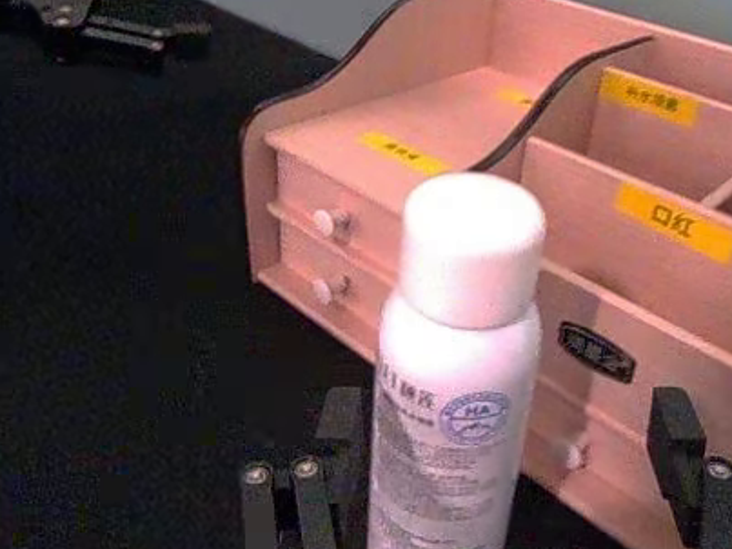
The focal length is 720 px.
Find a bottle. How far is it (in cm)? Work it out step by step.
Position in the image: (451, 368)
Edges: (377, 371), (532, 385)
Size in the image = √((532 − 377)² + (385 − 371)²) = 156 px
Physical size ≈ 4.1 cm
Distance = focal length × physical size ÷ size in the image = 720 × 4.1 ÷ 156 = 18.9 cm
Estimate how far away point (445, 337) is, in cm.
17.4
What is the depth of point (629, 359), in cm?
23.9
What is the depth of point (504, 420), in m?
0.186
